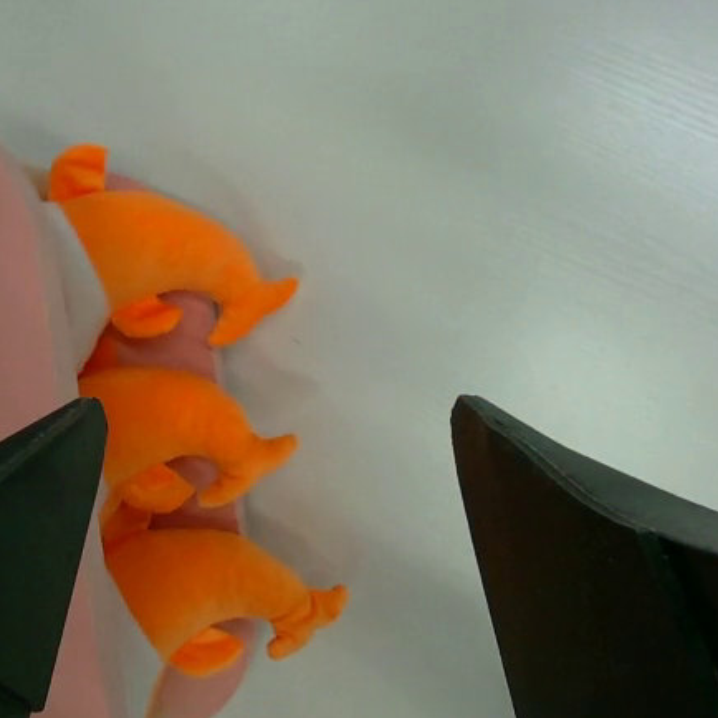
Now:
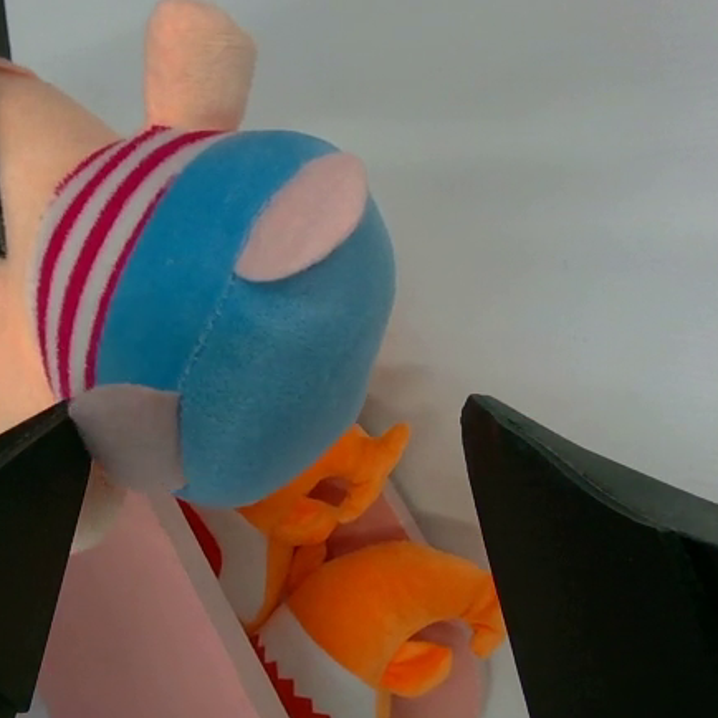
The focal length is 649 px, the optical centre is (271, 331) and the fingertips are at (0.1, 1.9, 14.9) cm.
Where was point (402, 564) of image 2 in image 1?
[241, 558]
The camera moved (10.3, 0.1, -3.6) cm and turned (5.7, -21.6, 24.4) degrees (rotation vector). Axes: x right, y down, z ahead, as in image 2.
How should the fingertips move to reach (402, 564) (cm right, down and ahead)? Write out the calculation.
In image 1: (241, 558)
Lens distortion: small
With the camera's turn undone = (241, 558) rotated by (-5.7, 21.6, -24.4) degrees = (619, 591)
Shift in x = 619 − 402 = 217 px
Pixels from centre = 619 − 271 = 348 px
Depth = (focal length × move right − pixels from centre × move ahead) ÷ shift = (649 × 10.3 − 348 × (-3.6)) ÷ 217 = (6684.7 − (-1252.8)) ÷ 217 = 7937.5 ÷ 217 = 36.6 cm
Right of the camera = (x − centre x) × depth ÷ focal length = (402 − 271) × 36.6 ÷ 649 = 7.4 cm
Down from the camera = (y − centre y) × depth ÷ focal length = (564 − 331) × 36.6 ÷ 649 = 13.1 cm
Offset = (right, down, depth) − fingertips = (7.4, 13.1, 36.6) − (0.1, 1.9, 14.9) = (7.3, 11.2, 21.7) cm
If I closed now, would that point be between the fingertips? no
